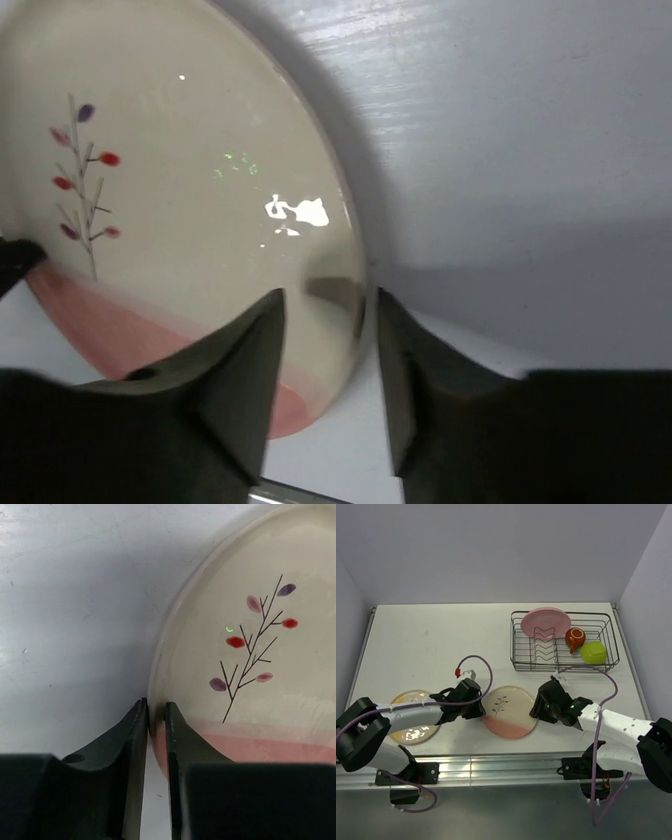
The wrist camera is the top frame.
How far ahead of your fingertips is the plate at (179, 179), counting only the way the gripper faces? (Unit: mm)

about 45 mm

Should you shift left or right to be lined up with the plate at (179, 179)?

left

